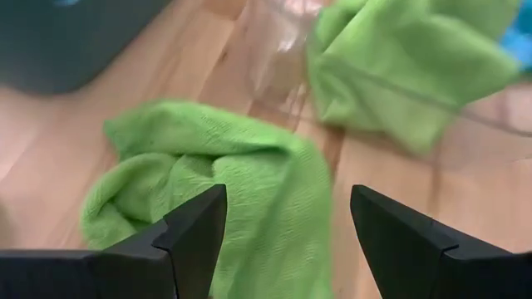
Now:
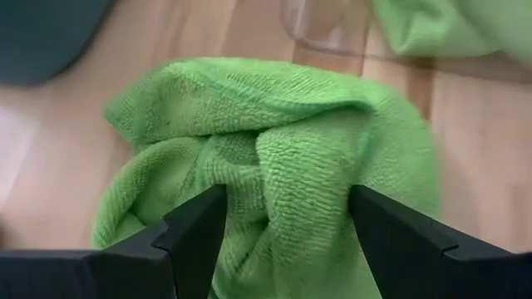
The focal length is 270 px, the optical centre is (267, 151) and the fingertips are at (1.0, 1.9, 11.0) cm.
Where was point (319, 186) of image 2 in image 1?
[253, 198]
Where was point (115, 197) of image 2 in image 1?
[101, 189]
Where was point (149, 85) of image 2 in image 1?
[144, 115]
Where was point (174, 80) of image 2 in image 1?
[164, 114]
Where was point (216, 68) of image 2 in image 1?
[194, 111]
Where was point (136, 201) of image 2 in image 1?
[117, 194]
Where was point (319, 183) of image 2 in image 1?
[253, 196]
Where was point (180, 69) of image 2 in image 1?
[171, 108]
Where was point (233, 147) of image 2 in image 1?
[197, 165]
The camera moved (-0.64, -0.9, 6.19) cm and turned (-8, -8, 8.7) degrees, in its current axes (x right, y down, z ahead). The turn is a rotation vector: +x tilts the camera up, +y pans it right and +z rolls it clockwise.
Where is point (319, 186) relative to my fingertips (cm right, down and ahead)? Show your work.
Match in image 1: (253, 198)
Lens distortion: small
Corrected for the turn = (253, 198) rotated by (8, 8, -8.7) degrees = (295, 159)
Shift in y = 159 - 186 = -27 px
Pixels from centre = 159 - 151 = 8 px
Depth = (focal length * move down - pixels from centre * move ahead) / shift = (270 * (-0.9) - 8 * 6.19) / (-27) = (-243 - 49.52) / (-27) = -292.52 / (-27) = 10.8 cm
Right of the camera = (x - centre x) * depth / focal length = (319 - 267) * 10.8 / 270 = 2.1 cm
Down from the camera = (y - centre y) * depth / focal length = (186 - 151) * 10.8 / 270 = 1.4 cm
Offset = (right, down, depth) - fingertips = (2.1, 1.4, 10.8) - (1.0, 1.9, 11.0) = (1.1, -0.5, -0.2) cm
Between the fingers? yes
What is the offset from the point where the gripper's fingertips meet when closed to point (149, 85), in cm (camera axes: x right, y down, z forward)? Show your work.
Match in image 1: (144, 115)
Lens distortion: small
Corrected for the turn = (144, 115) rotated by (8, 8, -8.7) degrees = (178, 95)
Shift in x = 178 - 149 = 29 px
Pixels from centre = 178 - 267 = -89 px
Depth = (focal length * move right - pixels from centre * move ahead) / shift = (270 * (-0.64) - (-89) * 6.19) / 29 = (-172.8 - (-550.91)) / 29 = 378.11 / 29 = 13.0 cm
Right of the camera = (x - centre x) * depth / focal length = (149 - 267) * 13.0 / 270 = -5.7 cm
Down from the camera = (y - centre y) * depth / focal length = (85 - 151) * 13.0 / 270 = -3.2 cm
Offset = (right, down, depth) - fingertips = (-5.7, -3.2, 13.0) - (1.0, 1.9, 11.0) = (-6.7, -5.1, 2.0) cm
Between the fingers? no
